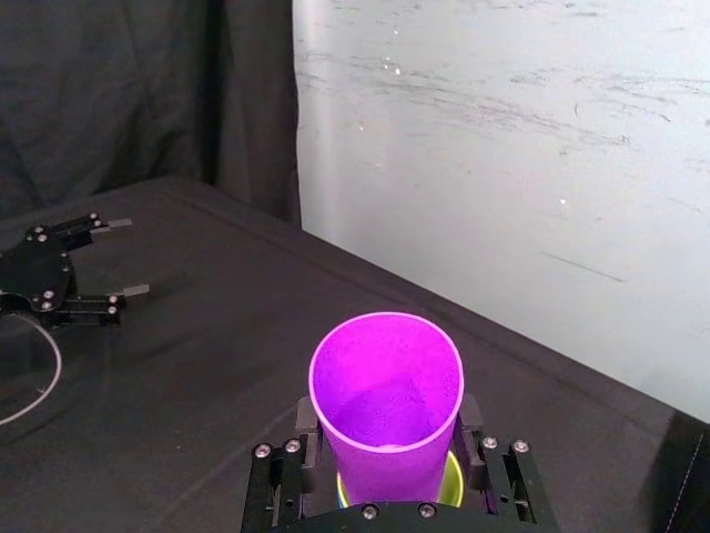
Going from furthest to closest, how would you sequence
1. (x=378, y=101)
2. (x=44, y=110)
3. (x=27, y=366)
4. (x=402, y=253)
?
(x=402, y=253), (x=378, y=101), (x=44, y=110), (x=27, y=366)

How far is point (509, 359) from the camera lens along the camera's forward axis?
1.371 feet

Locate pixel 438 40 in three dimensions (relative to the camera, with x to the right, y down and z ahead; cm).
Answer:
(12.0, -35.2, 65.5)

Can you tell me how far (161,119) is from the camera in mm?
735

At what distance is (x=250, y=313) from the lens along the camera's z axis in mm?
478

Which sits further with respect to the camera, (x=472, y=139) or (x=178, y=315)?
(x=472, y=139)

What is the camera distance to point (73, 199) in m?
0.726

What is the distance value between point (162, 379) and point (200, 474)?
0.112m

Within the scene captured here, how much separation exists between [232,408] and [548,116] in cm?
53.4

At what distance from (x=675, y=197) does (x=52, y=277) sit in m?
0.646

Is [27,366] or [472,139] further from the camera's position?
[472,139]

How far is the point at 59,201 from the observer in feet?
2.348

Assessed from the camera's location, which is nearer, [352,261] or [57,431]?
[57,431]

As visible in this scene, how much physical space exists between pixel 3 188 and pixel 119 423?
534 mm

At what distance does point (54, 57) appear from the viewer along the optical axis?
61.9 cm

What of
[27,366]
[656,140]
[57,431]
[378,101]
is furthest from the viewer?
[378,101]

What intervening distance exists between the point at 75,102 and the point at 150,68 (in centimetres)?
12.2

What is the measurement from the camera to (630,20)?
485mm

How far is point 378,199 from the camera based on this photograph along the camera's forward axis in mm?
877

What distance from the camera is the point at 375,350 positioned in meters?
0.183

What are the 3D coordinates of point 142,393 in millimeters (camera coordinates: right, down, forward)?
(-192, 106, 384)

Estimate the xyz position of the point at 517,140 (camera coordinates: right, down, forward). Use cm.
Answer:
(22.9, -19.3, 63.0)

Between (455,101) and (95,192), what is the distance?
614 mm
